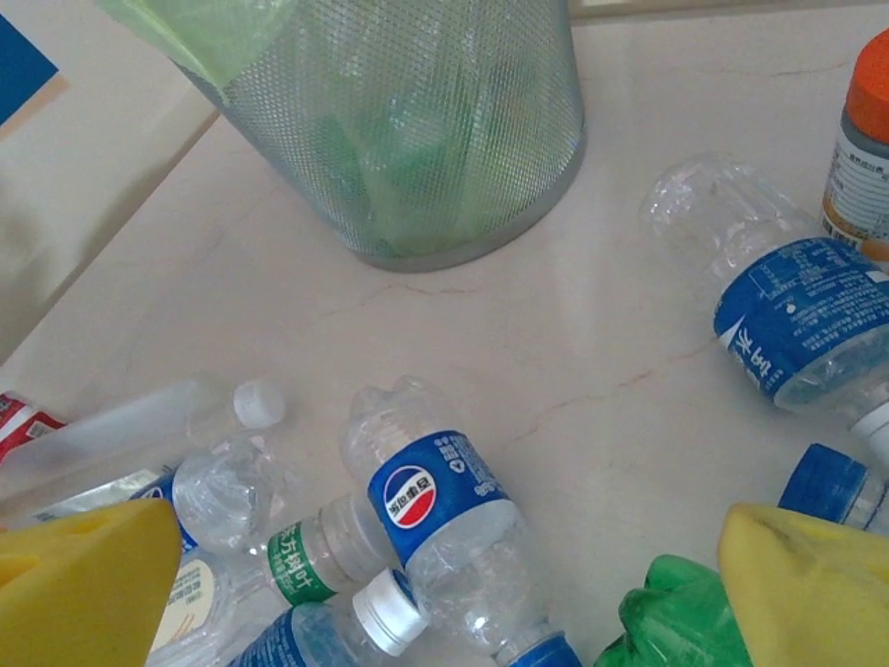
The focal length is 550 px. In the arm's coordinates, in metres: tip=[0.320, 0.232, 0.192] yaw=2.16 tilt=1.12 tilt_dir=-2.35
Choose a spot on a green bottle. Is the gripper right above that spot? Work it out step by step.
Green bottle: at (677, 619)
Spot straight below the gripper: (604, 640)
Error right in the picture ≈ 0.031 m
Error up in the picture ≈ 0.000 m
Picture right, in the arm's axes = (cos(yaw), sin(yaw)) = (cos(2.16), sin(2.16)) = (-0.556, 0.831)
Picture up, in the arm's axes = (-sin(yaw), cos(yaw)) = (-0.831, -0.556)
Move = error right × picture right + error up × picture up = 0.031 × (-0.556, 0.831) + 0.000 × (-0.831, -0.556) = (-0.017, 0.026) m
Goal = tip + move = (0.320, 0.232) + (-0.017, 0.026) = (0.303, 0.258) m
Length of the move = √((-0.017)² + 0.026²) = 0.031 m
Lined up (within 0.02 m)? 0.031 ≥ 0.02, so no
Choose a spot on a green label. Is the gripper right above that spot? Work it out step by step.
Green label: at (297, 580)
Spot straight below the gripper: (604, 640)
Error right in the picture ≈ -0.130 m
Error up in the picture ≈ 0.023 m
Picture right, in the arm's axes = (cos(yaw), sin(yaw)) = (cos(2.16), sin(2.16)) = (-0.556, 0.831)
Picture up, in the arm's axes = (-sin(yaw), cos(yaw)) = (-0.831, -0.556)
Move = error right × picture right + error up × picture up = -0.130 × (-0.556, 0.831) + 0.023 × (-0.831, -0.556) = (0.053, -0.121) m
Goal = tip + move = (0.320, 0.232) + (0.053, -0.121) = (0.373, 0.111) m
Length of the move = √(0.053² + (-0.121)²) = 0.132 m
Lined up (within 0.02 m)? 0.132 ≥ 0.02, so no
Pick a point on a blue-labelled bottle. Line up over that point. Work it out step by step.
Blue-labelled bottle: at (800, 302)
Spot straight below the gripper: (604, 640)
Error right in the picture ≈ 0.101 m
Error up in the picture ≈ 0.106 m
Picture right, in the arm's axes = (cos(yaw), sin(yaw)) = (cos(2.16), sin(2.16)) = (-0.556, 0.831)
Picture up, in the arm's axes = (-sin(yaw), cos(yaw)) = (-0.831, -0.556)
Move = error right × picture right + error up × picture up = 0.101 × (-0.556, 0.831) + 0.106 × (-0.831, -0.556) = (-0.144, 0.025) m
Goal = tip + move = (0.320, 0.232) + (-0.144, 0.025) = (0.176, 0.257) m
Length of the move = √((-0.144)² + 0.025²) = 0.146 m
Lined up already (within 0.02 m)? 0.146 ≥ 0.02, so no
